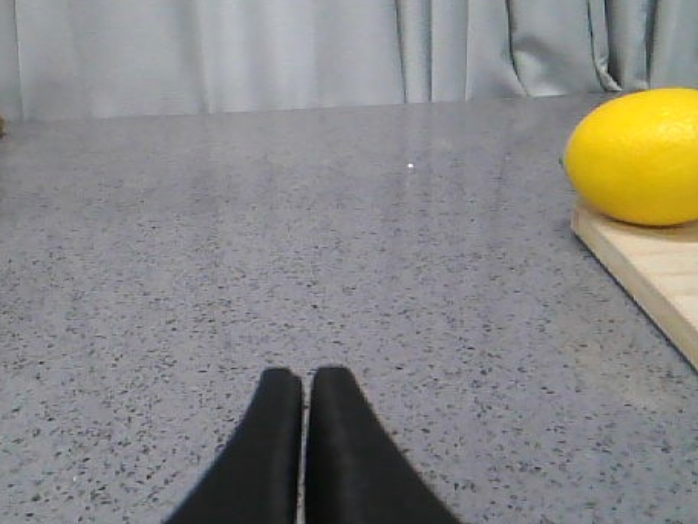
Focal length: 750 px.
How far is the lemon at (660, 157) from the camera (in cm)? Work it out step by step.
Actual size ≈ 6.6 cm
Edge pixels: (644, 90), (677, 222)
Size in the image = √((677 - 644)² + (222 - 90)²) = 136 px
Distance = focal length · actual size / size in the image = 750 · 6.6 / 136 = 36.4 cm
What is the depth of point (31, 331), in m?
0.351
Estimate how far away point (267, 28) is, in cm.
72.7
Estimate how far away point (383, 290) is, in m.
0.370
